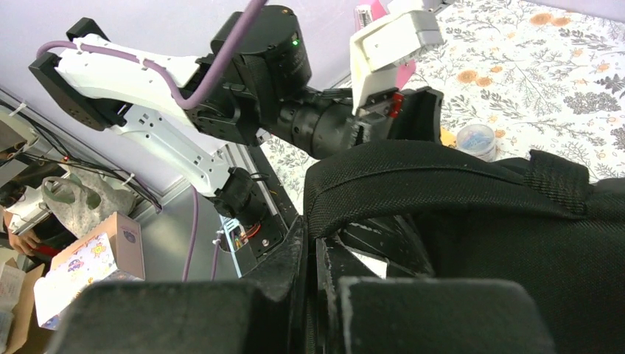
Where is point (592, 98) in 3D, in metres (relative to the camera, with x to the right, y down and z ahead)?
(0.465, -0.138, 0.528)

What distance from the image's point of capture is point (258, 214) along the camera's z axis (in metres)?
0.669

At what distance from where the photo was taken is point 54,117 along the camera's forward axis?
695mm

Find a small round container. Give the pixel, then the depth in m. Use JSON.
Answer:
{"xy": [475, 140], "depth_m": 0.524}

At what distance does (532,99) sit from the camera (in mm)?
575

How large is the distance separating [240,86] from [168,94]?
9.7cm

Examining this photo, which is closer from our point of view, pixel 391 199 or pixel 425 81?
pixel 391 199

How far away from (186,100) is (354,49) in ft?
0.564

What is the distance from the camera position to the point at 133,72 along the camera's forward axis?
339 mm

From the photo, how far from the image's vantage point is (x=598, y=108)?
1.688 ft

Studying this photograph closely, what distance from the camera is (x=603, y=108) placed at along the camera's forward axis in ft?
1.678

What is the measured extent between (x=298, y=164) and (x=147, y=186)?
44.9cm

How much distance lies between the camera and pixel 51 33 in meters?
0.612

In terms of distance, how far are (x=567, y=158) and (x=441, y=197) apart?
1.692 ft

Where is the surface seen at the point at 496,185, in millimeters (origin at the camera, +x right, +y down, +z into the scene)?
(68, 2, 119)

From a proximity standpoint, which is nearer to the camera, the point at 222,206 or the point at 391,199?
the point at 391,199

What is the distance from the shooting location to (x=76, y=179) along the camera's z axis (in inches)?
32.85

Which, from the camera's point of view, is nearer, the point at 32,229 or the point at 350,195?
the point at 350,195
